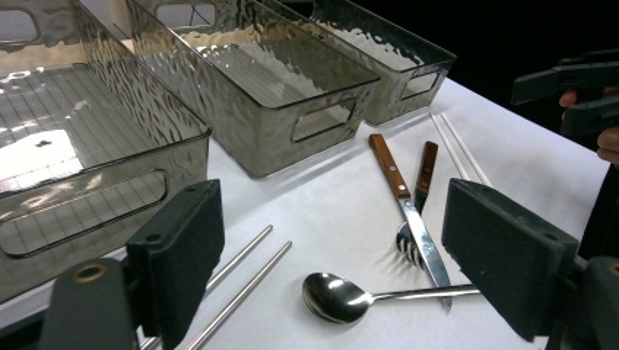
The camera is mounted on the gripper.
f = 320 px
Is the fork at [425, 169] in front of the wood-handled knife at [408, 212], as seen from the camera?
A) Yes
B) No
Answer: B
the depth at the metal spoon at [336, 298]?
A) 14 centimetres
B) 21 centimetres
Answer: B
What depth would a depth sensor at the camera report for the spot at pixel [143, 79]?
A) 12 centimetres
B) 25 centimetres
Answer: B
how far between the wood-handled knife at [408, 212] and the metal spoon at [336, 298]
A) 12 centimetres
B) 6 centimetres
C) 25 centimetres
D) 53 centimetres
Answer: A
